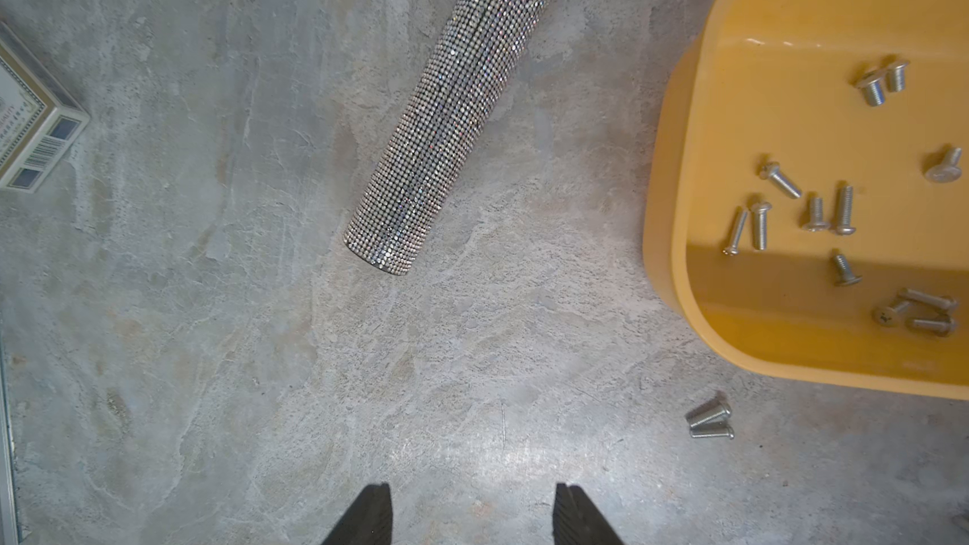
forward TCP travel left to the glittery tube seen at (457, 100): 13.0 centimetres
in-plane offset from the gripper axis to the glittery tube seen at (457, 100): 0.9 centimetres to the left, then 7.7 centimetres up
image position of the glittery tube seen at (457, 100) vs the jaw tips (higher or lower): higher
